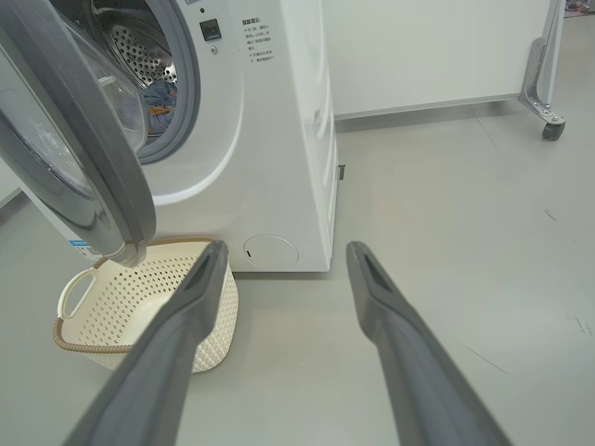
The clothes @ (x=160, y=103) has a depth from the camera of 23 in.
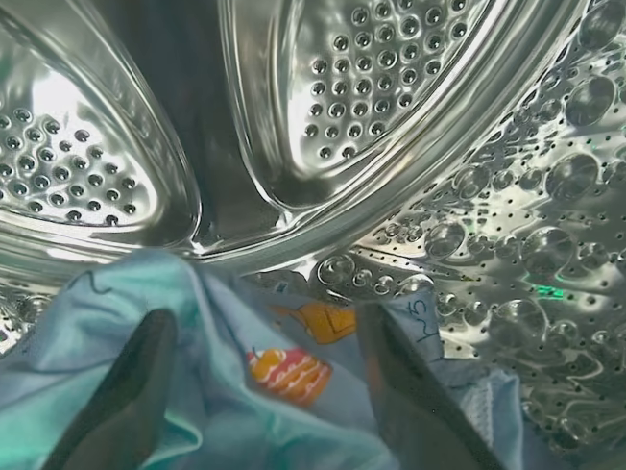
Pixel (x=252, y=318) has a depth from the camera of 4 in.
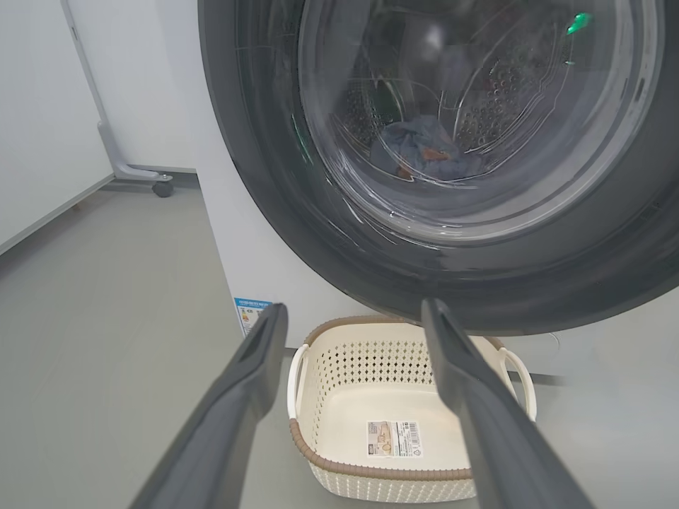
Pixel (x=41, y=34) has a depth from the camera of 32 in.
